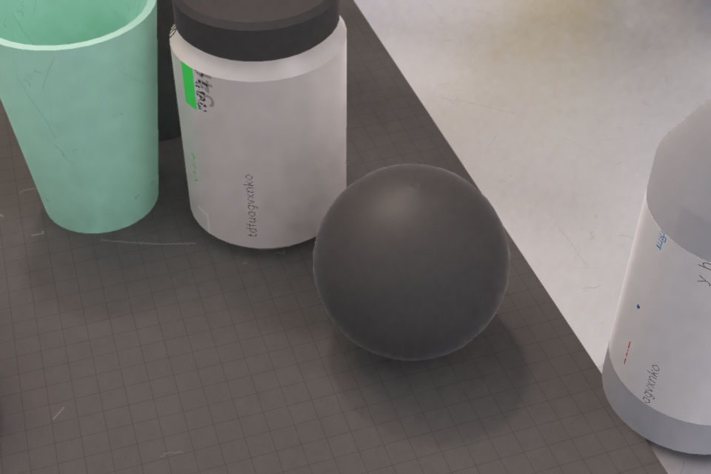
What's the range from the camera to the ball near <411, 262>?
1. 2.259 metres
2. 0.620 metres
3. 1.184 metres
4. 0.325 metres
4
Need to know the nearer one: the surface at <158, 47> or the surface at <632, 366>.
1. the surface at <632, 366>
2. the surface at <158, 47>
1
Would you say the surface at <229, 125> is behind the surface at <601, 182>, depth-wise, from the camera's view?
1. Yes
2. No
2
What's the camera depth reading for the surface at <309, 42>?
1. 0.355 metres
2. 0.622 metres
1
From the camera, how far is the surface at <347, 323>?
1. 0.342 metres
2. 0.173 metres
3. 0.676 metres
1
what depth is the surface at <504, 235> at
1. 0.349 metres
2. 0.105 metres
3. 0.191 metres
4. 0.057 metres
1
